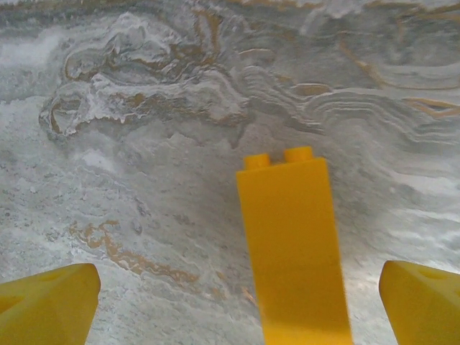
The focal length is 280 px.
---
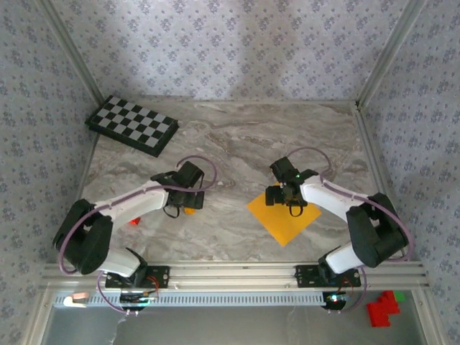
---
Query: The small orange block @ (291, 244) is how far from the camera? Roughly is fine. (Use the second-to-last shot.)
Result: It's roughly 104 millimetres from the lens.
